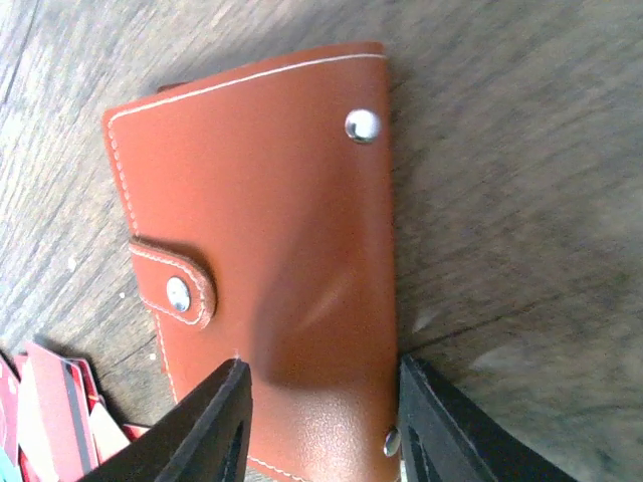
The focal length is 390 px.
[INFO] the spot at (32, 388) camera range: 21.5 centimeters
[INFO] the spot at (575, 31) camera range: 6.5 centimeters
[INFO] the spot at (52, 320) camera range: 19.1 centimeters
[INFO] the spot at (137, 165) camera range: 10.6 centimeters
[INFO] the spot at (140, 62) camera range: 12.0 centimeters
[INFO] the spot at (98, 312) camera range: 16.6 centimeters
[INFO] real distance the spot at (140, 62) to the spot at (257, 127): 6.7 centimeters
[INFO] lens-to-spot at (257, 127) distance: 8.0 centimeters
